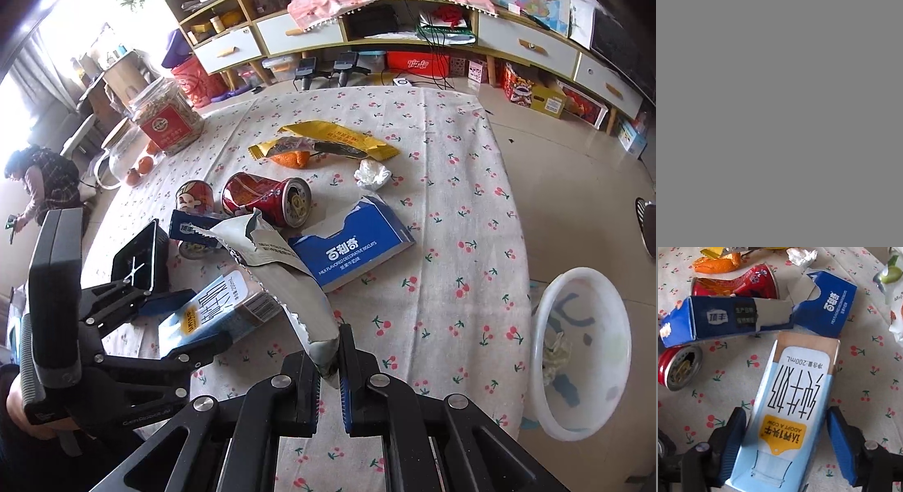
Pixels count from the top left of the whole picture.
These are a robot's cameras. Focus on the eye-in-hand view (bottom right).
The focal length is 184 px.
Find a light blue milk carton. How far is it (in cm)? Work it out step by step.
Location: (790, 416)
Edge pixels: (753, 406), (821, 427)
Span in the image = √((821 - 753)² + (427 - 406)²) = 71 px
Real span ≈ 4.3 cm
Depth = focal length · real span / span in the image = 184 · 4.3 / 71 = 11.1 cm
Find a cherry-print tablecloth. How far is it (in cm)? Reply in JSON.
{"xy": [897, 386], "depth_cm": 17.0}
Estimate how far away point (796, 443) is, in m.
0.095
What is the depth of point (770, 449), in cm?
9.6
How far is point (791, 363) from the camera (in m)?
0.118
